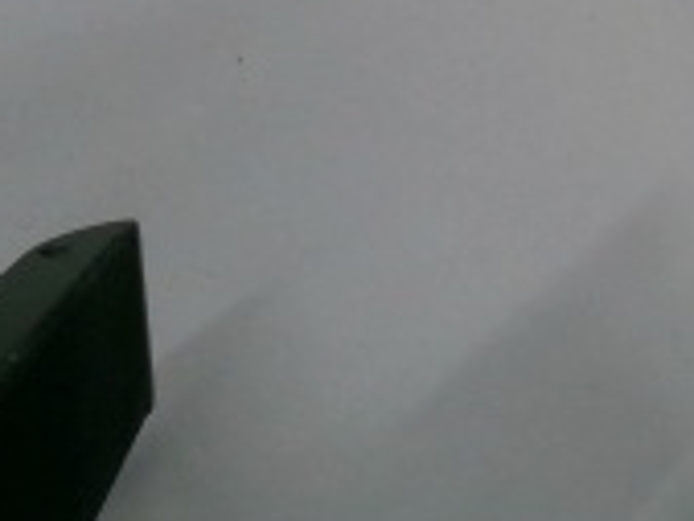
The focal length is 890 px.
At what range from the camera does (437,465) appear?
0.111 metres

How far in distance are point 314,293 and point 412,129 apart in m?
0.031

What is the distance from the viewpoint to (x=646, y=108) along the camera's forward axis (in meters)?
0.136

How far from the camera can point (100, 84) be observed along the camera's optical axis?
133mm

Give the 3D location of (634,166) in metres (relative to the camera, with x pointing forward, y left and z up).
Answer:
(0.131, -0.043, 0.014)

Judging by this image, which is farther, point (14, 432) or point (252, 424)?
point (252, 424)

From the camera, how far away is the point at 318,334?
11.7cm

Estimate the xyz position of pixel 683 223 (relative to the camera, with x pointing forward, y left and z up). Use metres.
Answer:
(0.127, -0.049, 0.005)

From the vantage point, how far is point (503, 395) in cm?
11.5

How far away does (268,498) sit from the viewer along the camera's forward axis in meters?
0.108

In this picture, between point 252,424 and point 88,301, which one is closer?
point 88,301

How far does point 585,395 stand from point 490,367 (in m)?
0.013

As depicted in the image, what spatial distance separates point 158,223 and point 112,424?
0.119 ft

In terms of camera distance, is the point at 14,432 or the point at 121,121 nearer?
the point at 14,432

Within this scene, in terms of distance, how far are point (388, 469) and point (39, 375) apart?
5.0cm

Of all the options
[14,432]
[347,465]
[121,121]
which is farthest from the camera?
[121,121]

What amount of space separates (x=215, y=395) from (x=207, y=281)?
16 millimetres

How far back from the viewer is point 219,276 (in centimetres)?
12.0

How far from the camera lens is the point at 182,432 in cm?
11.1

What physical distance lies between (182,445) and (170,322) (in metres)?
0.016

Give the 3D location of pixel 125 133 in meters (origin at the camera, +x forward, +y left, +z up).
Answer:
(0.130, 0.032, 0.019)

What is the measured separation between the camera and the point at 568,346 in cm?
11.8

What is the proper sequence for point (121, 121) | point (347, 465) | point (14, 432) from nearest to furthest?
point (14, 432) → point (347, 465) → point (121, 121)
